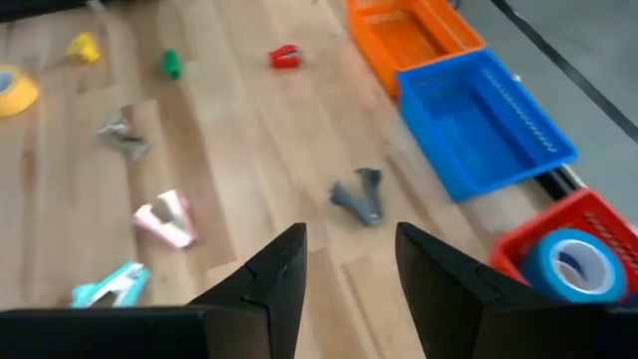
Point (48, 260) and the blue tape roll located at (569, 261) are 46.6 centimetres apart.
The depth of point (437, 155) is 32.7 centimetres.
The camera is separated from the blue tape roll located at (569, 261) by 26.9 centimetres.
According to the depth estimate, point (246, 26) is 45.8 centimetres from the camera.
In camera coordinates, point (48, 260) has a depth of 30.0 centimetres.
